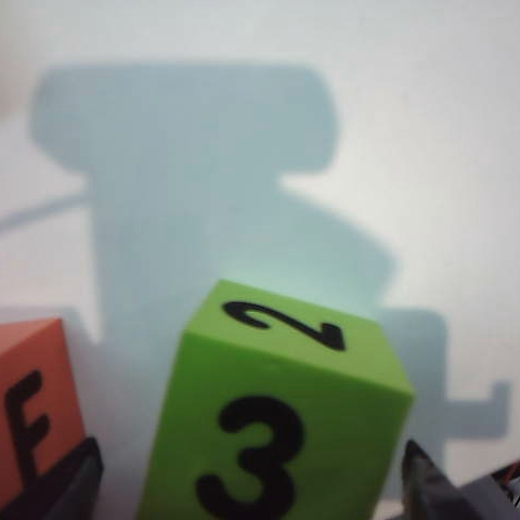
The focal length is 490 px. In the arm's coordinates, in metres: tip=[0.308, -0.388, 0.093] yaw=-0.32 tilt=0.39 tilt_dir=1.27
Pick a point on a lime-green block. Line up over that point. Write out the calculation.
Lime-green block: at (289, 398)
Where the gripper would land: (253, 438)
Offset right in the image ≈ 0.007 m
Offset up in the image ≈ 0.009 m
Image right, in the arm's axes = (cos(yaw), sin(yaw)) = (cos(-0.32), sin(-0.32)) = (0.949, -0.315)
Image up, in the arm's axes = (-sin(yaw), cos(yaw)) = (0.315, 0.949)
Move = offset right · image right + offset up · image up = 0.007 · (0.949, -0.315) + 0.009 · (0.315, 0.949) = (0.009, 0.006) m
Target = tip + move = (0.308, -0.388) + (0.009, 0.006) = (0.317, -0.382) m
Length of the move = √(0.009² + 0.006²) = 0.011 m
Lined up before moving (within 0.02 m)? 0.011 < 0.02, so yes
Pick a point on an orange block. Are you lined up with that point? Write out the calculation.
Orange block: at (12, 414)
Where the gripper would land: (253, 438)
Offset right in the image ≈ -0.057 m
Offset up in the image ≈ -0.002 m
Image right, in the arm's axes = (cos(yaw), sin(yaw)) = (cos(-0.32), sin(-0.32)) = (0.949, -0.315)
Image up, in the arm's axes = (-sin(yaw), cos(yaw)) = (0.315, 0.949)
Move = offset right · image right + offset up · image up = -0.057 · (0.949, -0.315) + (-0.002) · (0.315, 0.949) = (-0.055, 0.016) m
Target = tip + move = (0.308, -0.388) + (-0.055, 0.016) = (0.253, -0.372) m
Length of the move = √((-0.055)² + 0.016²) = 0.057 m
Lined up (within 0.02 m)? 0.057 ≥ 0.02, so no
